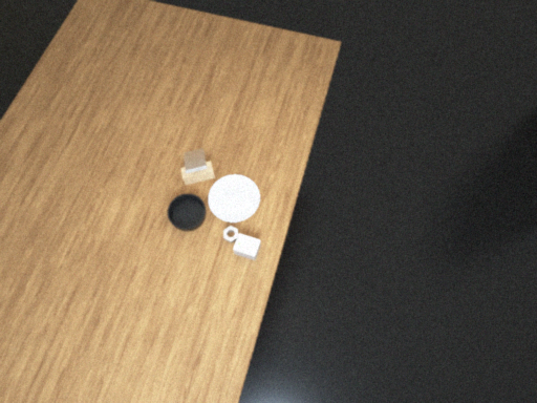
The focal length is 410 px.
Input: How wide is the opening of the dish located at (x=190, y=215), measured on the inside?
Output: 0.098 m.
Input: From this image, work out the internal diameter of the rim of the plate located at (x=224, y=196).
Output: 0.146 m.
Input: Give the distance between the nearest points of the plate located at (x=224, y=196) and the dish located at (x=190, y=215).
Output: 0.013 m.
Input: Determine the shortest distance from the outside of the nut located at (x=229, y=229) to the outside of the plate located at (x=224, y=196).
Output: 0.016 m.
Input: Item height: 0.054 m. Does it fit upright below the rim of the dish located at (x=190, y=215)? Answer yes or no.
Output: No.
